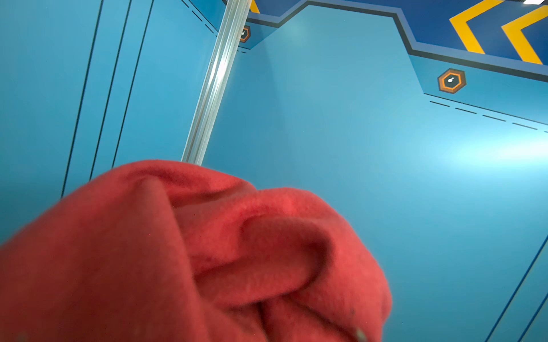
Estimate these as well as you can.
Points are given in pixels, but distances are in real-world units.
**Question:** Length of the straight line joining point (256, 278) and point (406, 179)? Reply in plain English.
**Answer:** Roughly 0.466 metres in a straight line.

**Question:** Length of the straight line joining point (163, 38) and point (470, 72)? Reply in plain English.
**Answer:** Roughly 0.637 metres in a straight line.

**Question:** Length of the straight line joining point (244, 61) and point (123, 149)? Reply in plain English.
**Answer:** Roughly 0.364 metres in a straight line.

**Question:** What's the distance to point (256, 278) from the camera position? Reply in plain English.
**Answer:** 0.075 metres.

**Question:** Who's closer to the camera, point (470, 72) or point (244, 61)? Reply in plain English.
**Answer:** The closer one is point (470, 72).

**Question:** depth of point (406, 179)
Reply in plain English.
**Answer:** I'd estimate 0.423 metres.

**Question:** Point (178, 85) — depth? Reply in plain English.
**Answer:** 0.488 metres or so.

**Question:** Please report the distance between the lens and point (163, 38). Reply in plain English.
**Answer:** I'd say 0.411 metres.

